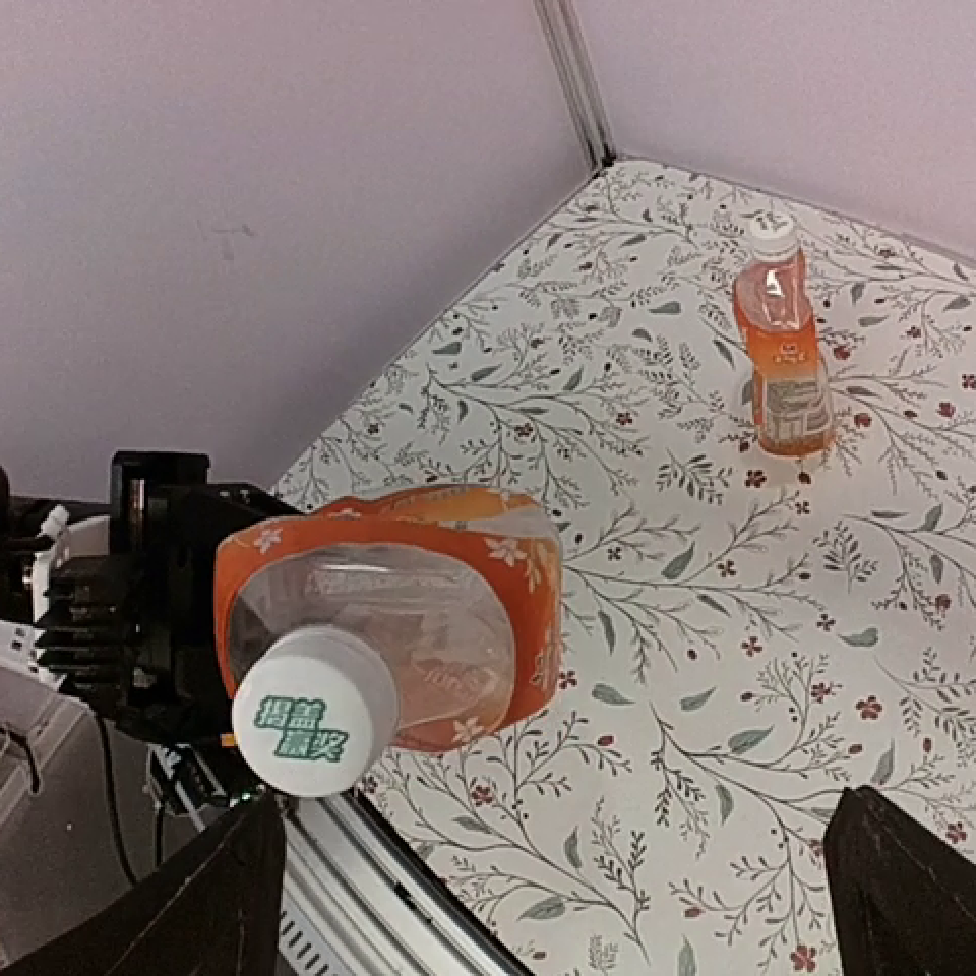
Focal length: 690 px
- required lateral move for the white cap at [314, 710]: left
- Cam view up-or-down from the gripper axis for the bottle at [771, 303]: up
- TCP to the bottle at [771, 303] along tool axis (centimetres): 36
